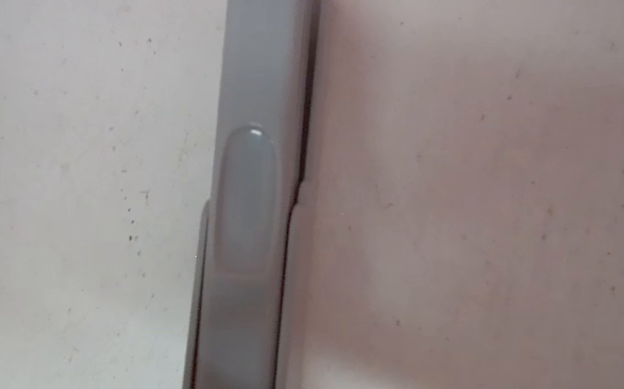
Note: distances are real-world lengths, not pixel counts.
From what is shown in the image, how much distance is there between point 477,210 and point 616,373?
5.5 cm

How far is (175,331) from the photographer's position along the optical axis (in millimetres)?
159

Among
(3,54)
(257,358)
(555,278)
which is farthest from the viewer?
(3,54)

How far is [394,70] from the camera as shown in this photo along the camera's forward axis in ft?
0.536

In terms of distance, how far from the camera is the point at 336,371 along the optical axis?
6.04 inches

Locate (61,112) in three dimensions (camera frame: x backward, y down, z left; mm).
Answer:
(-172, -28, 93)

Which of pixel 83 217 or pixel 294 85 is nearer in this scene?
pixel 294 85

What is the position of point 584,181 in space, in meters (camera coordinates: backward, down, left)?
(-0.155, -0.003, -0.076)

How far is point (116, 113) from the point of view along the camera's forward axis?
170 mm

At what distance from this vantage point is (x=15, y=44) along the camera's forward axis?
0.583 ft

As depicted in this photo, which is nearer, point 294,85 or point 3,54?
point 294,85

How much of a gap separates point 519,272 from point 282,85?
86mm

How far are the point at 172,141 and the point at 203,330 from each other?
70mm

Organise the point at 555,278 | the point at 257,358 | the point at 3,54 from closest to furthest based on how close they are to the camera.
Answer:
the point at 257,358, the point at 555,278, the point at 3,54

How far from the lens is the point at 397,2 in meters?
0.166

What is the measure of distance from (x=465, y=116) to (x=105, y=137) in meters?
0.120

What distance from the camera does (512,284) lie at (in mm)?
152

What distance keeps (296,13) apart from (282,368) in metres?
0.085

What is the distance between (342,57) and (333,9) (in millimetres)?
16

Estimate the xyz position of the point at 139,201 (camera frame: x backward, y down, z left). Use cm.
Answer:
(-16.5, 0.2, 6.1)

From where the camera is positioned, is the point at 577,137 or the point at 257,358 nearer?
the point at 257,358

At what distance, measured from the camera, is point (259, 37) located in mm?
130

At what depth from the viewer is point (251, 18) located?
13.1cm
